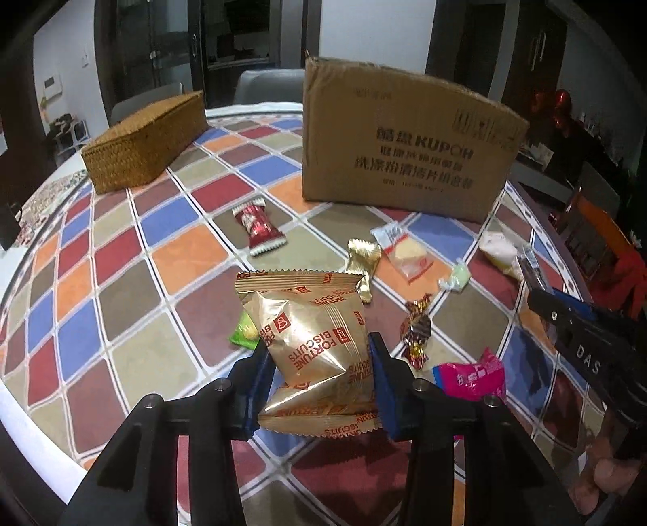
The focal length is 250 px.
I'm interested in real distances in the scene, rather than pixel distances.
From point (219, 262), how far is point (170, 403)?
15.8cm

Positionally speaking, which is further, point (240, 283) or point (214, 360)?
point (214, 360)

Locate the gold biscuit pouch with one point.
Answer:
(311, 343)

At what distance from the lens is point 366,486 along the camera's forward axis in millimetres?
108

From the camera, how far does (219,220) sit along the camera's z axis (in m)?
0.245

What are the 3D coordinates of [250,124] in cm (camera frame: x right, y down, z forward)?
(-15.0, -32.3, 44.9)

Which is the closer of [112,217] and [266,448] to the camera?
[266,448]

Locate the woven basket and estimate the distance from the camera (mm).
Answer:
(145,141), 258 mm

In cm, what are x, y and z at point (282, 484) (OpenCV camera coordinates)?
(-2.3, 12.5, 10.8)

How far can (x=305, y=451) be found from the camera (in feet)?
0.404

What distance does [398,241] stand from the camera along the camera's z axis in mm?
220

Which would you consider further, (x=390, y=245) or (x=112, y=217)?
(x=112, y=217)

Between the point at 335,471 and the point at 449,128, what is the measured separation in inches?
11.14

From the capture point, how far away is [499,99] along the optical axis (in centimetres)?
144.7

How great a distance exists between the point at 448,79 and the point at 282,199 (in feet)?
11.975

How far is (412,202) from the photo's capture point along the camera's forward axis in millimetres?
255

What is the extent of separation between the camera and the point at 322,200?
0.868 feet

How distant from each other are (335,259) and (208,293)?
11.2 centimetres

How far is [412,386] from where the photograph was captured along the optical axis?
7.4cm
